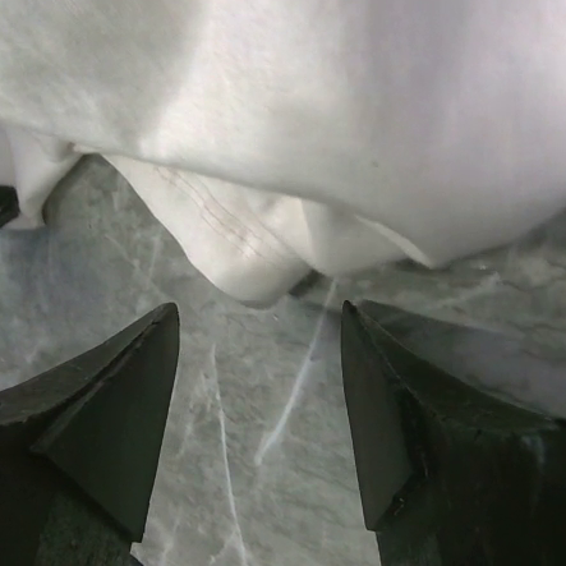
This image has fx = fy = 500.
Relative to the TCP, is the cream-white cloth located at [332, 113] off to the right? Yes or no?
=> Yes
